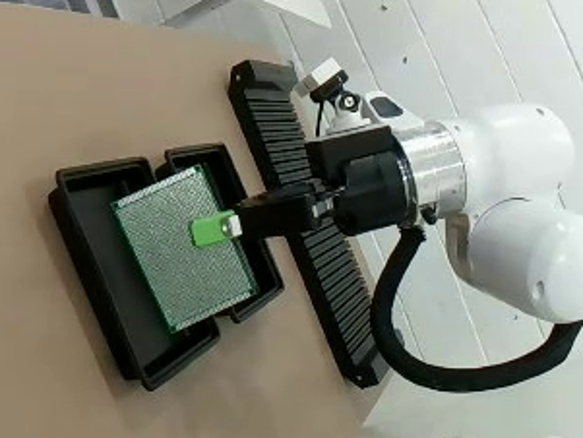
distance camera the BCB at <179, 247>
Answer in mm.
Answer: Roughly 587 mm.
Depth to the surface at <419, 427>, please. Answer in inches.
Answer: Estimated at 83.3 in.
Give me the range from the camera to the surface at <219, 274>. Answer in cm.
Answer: 60.2 cm or so.
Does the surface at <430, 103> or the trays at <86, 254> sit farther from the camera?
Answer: The surface at <430, 103> is the farther one.
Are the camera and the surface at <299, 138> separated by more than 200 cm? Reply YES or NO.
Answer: NO
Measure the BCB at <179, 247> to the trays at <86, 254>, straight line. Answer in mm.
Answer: It comes to 82 mm.
